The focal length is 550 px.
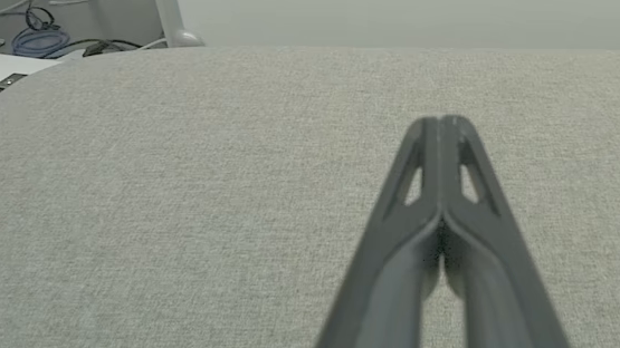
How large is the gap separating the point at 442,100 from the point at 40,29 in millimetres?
1282

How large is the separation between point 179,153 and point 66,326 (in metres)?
0.119

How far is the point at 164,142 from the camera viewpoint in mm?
372

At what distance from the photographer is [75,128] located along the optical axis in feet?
1.328

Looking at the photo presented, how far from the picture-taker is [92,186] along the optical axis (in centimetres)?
34.9

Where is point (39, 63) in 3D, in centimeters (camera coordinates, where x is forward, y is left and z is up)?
(90.3, 40.7, 17.4)

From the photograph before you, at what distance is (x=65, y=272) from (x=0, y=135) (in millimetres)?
168

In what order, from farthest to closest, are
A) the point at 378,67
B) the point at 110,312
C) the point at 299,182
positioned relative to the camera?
the point at 378,67, the point at 299,182, the point at 110,312

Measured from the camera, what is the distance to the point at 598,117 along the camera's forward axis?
0.334 meters

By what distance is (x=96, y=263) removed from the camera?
0.996 feet

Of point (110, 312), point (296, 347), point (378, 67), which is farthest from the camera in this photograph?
point (378, 67)

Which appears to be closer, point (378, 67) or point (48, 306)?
point (48, 306)

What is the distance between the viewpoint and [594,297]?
9.43 inches

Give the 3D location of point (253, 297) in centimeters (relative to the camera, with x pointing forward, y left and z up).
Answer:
(27.2, 2.5, -5.6)

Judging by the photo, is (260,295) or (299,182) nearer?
(260,295)

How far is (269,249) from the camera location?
29.1 centimetres

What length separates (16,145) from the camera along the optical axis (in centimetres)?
40.2

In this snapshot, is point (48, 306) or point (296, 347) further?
point (48, 306)

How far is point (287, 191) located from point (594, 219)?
16.8cm

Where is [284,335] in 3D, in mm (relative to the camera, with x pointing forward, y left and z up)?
(255, 10, -69)

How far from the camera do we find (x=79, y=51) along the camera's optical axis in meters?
1.231

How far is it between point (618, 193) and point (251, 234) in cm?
19.9

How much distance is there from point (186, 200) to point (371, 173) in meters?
0.104
